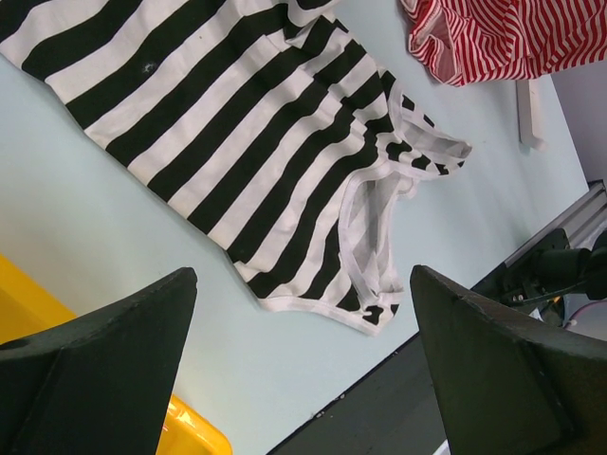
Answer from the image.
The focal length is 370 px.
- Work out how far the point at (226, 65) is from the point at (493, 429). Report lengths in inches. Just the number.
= 12.7
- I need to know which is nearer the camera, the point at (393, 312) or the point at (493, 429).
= point at (493, 429)
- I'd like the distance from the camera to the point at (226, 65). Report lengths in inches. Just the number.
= 12.6
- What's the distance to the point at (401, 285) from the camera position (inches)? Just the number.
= 15.9
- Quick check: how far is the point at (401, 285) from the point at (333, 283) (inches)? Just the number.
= 4.0
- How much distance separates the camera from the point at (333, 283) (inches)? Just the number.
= 13.4
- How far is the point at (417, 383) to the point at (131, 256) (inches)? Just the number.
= 12.5
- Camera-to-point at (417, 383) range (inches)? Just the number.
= 15.8
